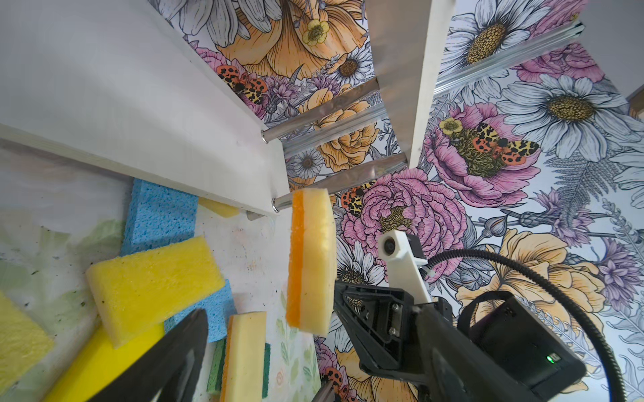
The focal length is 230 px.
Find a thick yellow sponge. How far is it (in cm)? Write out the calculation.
Location: (144, 285)
Edges: (140, 252), (170, 316)
Span in the image = sqrt((170 - 140)^2 + (316 - 252)^2) = 71 px
Actual span: about 6.6 cm
Distance = focal length * actual span / span in the image = 230 * 6.6 / 71 = 21.4 cm
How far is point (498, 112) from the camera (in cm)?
68.7
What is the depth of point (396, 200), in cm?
72.6
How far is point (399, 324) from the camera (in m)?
0.205
